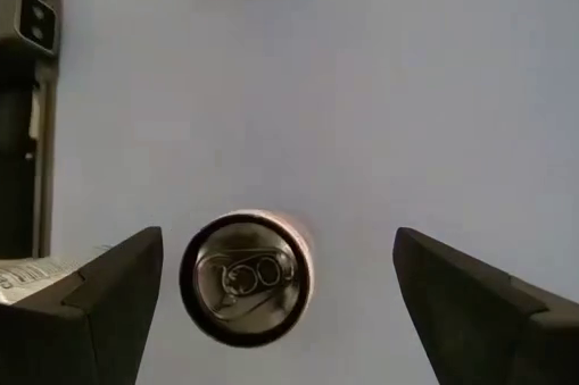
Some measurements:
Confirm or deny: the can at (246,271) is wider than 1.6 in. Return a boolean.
True

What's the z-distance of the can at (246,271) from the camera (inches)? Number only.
6.1

